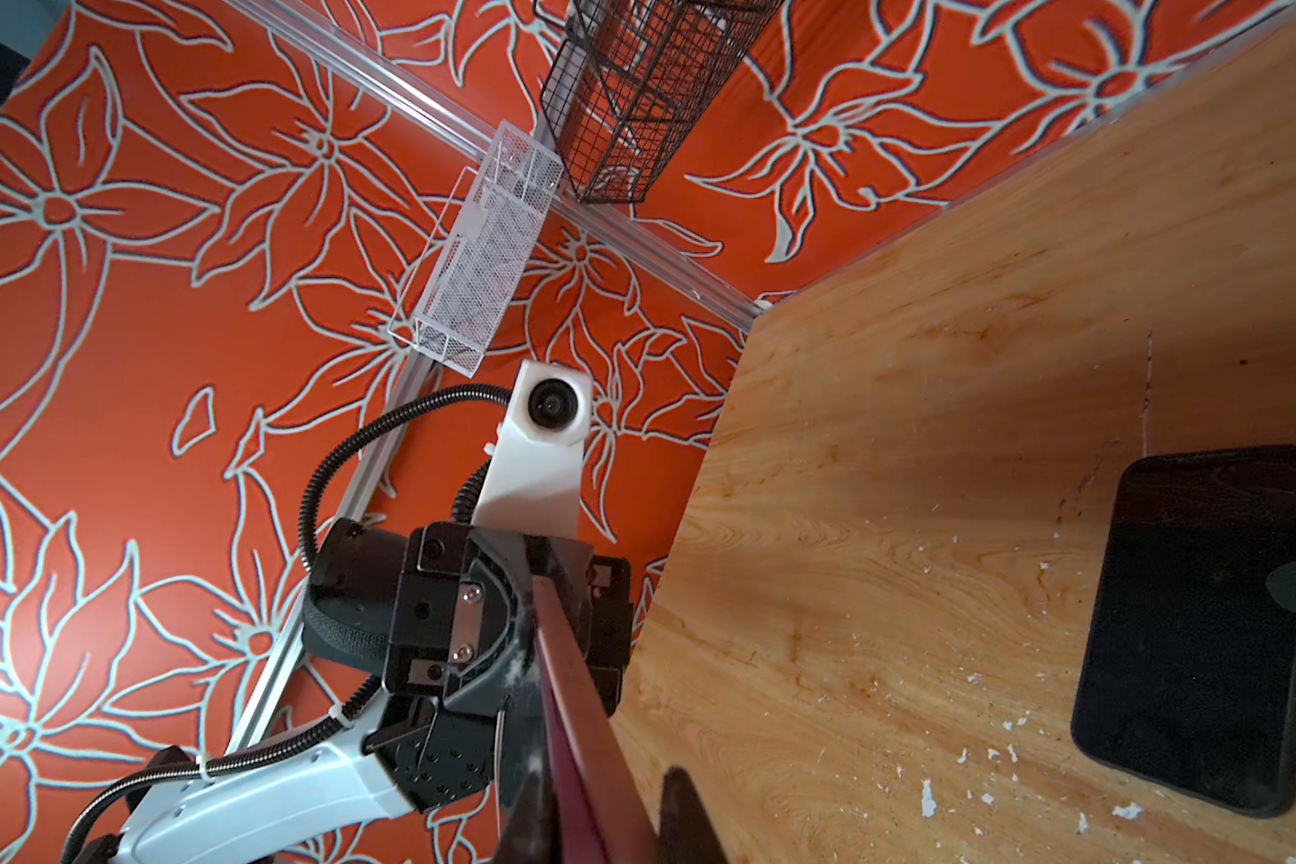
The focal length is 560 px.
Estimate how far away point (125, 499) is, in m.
0.656
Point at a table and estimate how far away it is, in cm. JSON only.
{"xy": [906, 516], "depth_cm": 44.1}
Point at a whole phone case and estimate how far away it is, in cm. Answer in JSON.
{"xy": [1206, 627], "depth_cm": 25.0}
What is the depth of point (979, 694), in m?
0.336
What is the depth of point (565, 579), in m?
0.197
